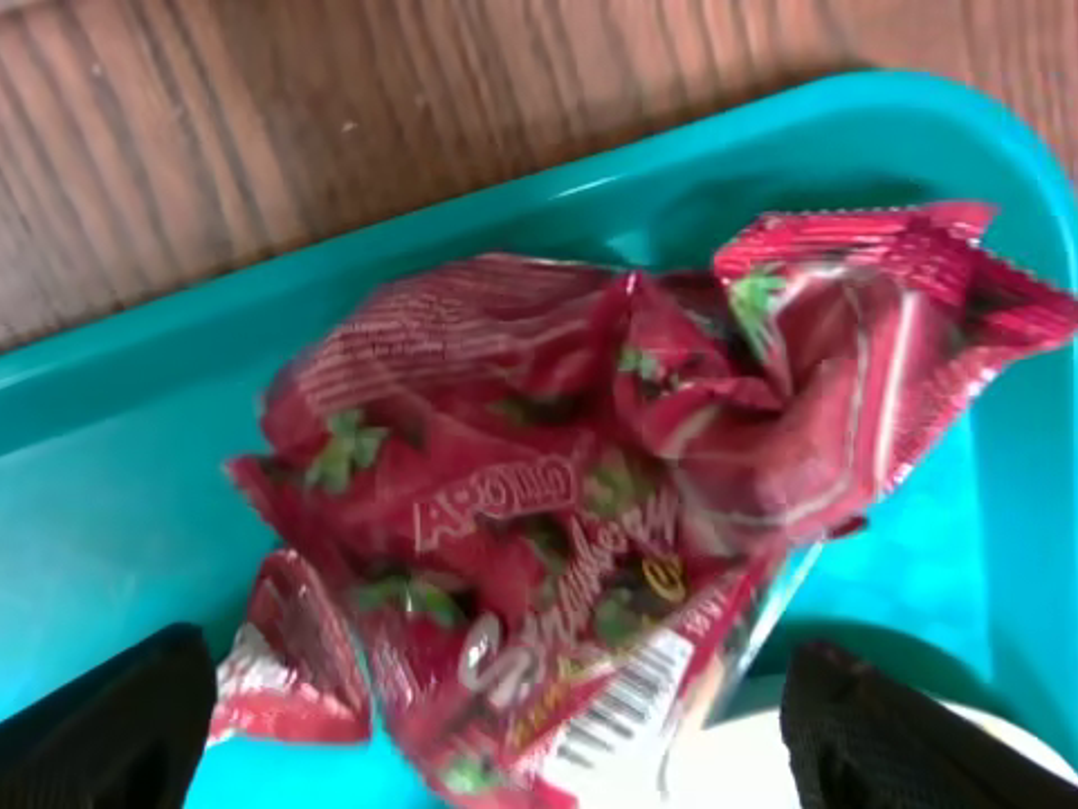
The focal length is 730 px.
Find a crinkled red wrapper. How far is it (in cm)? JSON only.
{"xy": [571, 437], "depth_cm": 10.2}
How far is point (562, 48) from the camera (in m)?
0.119
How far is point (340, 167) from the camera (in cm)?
12.0
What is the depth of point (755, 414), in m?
0.105
